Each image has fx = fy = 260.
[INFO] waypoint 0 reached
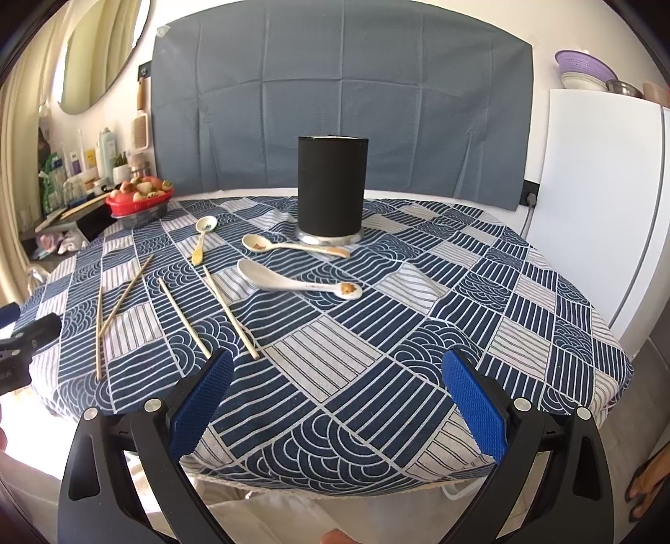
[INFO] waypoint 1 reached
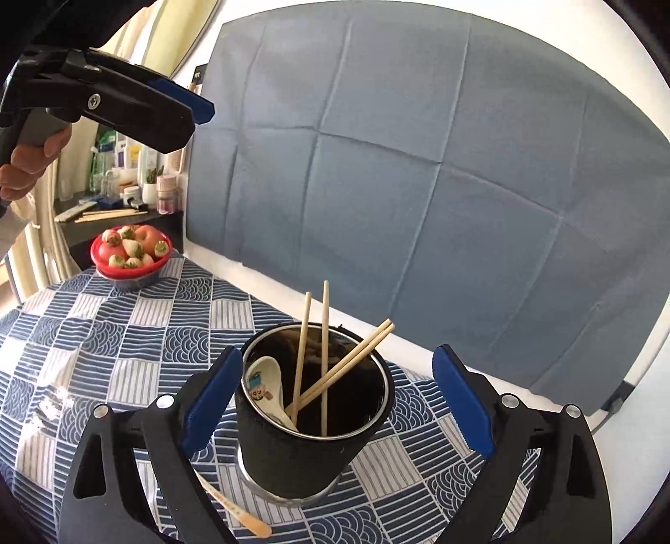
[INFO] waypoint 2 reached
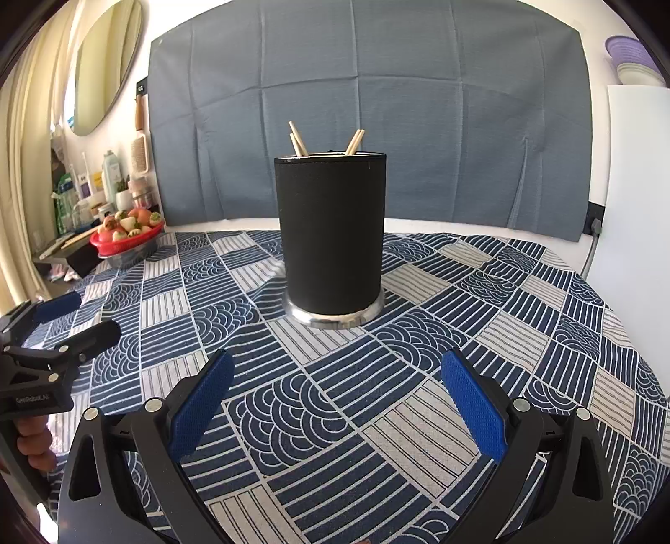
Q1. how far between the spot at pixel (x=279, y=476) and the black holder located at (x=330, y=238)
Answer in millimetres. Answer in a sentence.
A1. From the spot at pixel (x=279, y=476) to the black holder located at (x=330, y=238) it is 184 millimeters.

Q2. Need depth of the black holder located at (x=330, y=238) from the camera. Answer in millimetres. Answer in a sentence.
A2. In this image, the depth of the black holder located at (x=330, y=238) is roughly 214 millimeters.

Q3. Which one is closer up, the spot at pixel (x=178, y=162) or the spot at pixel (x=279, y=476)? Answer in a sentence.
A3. Between the spot at pixel (x=178, y=162) and the spot at pixel (x=279, y=476), the one closer to the camera is the spot at pixel (x=279, y=476).

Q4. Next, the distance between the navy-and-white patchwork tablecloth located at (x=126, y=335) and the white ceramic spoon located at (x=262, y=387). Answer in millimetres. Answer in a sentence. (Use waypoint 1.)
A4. The direct distance between the navy-and-white patchwork tablecloth located at (x=126, y=335) and the white ceramic spoon located at (x=262, y=387) works out to 301 millimeters.

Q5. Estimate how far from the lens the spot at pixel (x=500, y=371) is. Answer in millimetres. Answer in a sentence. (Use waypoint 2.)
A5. The scene depth at the spot at pixel (x=500, y=371) is 183 millimeters.

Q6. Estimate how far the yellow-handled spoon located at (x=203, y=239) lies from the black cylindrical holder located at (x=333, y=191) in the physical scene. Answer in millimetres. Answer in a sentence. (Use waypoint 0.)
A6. Between the black cylindrical holder located at (x=333, y=191) and the yellow-handled spoon located at (x=203, y=239), the distance is 216 millimeters.

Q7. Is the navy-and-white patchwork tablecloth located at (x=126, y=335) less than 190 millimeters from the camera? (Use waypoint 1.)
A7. Nope

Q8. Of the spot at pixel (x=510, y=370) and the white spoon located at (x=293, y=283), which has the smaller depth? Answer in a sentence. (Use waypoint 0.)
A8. Comparing the spot at pixel (x=510, y=370) and the white spoon located at (x=293, y=283), the smaller distance from the camera belongs to the spot at pixel (x=510, y=370).

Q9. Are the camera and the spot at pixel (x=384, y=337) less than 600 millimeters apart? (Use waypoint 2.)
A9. Yep

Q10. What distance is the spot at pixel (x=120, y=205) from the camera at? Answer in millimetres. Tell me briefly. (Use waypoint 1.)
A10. The spot at pixel (x=120, y=205) sits 545 millimeters from the camera.

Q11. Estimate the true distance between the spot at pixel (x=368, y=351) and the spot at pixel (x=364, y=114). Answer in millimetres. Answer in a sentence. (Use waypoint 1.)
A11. The distance from the spot at pixel (x=368, y=351) to the spot at pixel (x=364, y=114) is 351 millimeters.

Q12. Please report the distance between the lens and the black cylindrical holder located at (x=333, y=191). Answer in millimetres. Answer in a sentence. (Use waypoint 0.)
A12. The distance between the lens and the black cylindrical holder located at (x=333, y=191) is 349 millimeters.

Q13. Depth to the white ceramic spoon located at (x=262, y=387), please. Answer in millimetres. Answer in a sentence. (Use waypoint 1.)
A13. The estimated depth of the white ceramic spoon located at (x=262, y=387) from the camera is 166 millimeters.

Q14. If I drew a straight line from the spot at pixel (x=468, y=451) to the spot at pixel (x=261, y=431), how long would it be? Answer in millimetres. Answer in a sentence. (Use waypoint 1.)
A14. Measured point to point, the spot at pixel (x=468, y=451) and the spot at pixel (x=261, y=431) are 310 millimeters apart.

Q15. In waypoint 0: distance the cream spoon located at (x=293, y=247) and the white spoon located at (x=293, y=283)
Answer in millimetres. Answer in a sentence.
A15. In the real scene, the cream spoon located at (x=293, y=247) and the white spoon located at (x=293, y=283) are separated by 85 millimeters, point to point.

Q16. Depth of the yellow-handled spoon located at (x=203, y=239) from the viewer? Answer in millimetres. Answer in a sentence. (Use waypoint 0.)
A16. The yellow-handled spoon located at (x=203, y=239) lies at roughly 369 millimeters from the camera.

